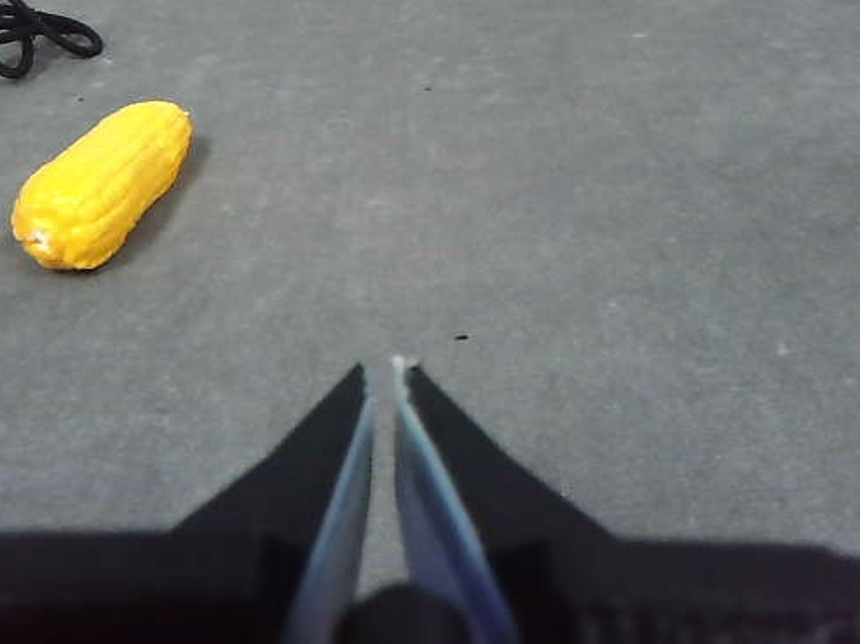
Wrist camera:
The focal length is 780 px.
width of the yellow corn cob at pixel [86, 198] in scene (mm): 45
